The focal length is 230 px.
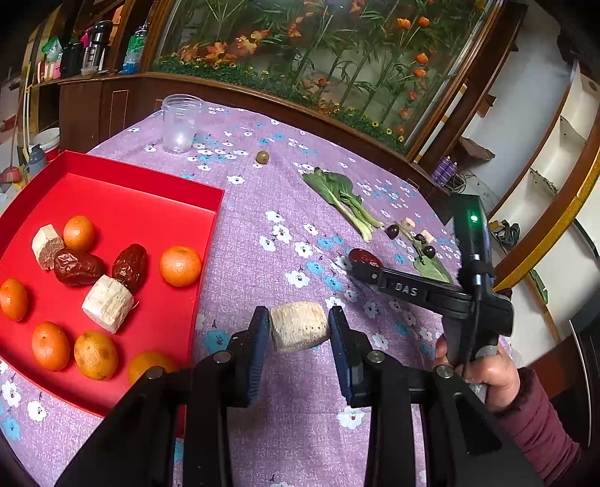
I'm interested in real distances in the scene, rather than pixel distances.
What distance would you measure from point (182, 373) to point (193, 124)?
35.8 centimetres

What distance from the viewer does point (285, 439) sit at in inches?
4.97

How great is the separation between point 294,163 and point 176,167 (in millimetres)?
242

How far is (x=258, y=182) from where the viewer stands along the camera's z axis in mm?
345

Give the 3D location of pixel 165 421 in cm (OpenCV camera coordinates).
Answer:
(-4.2, 5.4, 4.9)

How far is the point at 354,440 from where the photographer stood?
14.1 centimetres

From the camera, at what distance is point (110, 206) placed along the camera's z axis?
0.601ft

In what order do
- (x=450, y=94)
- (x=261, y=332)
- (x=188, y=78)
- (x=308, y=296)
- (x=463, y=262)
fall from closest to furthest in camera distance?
(x=261, y=332) → (x=463, y=262) → (x=308, y=296) → (x=188, y=78) → (x=450, y=94)

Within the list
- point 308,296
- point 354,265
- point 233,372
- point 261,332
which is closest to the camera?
point 233,372

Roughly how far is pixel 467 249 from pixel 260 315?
0.521ft

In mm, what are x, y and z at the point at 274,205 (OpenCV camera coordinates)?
(-35, -66, 318)

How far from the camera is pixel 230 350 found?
0.275ft

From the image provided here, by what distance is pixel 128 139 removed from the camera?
0.275m

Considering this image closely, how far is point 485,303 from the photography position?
0.409ft

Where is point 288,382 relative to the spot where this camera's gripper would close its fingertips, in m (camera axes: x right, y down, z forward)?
(-0.008, 0.068, 0.031)

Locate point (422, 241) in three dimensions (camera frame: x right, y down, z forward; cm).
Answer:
(26.0, -2.4, 43.8)

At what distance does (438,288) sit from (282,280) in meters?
0.148

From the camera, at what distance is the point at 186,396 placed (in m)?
0.064

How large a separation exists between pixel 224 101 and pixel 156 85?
0.440 m

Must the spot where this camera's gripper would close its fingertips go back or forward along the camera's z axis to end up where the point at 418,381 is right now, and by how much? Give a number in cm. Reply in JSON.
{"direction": "back", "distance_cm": 6.5}

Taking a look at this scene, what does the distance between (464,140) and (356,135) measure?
90.1 centimetres

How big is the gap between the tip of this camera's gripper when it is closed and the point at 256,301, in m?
0.084

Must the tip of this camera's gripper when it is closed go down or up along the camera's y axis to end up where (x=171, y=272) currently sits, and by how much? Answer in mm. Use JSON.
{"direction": "up", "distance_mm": 19}

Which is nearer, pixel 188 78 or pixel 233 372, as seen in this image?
pixel 233 372

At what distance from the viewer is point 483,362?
13.0 cm

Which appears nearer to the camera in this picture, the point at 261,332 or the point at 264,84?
the point at 261,332

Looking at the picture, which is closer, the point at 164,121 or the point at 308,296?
the point at 308,296
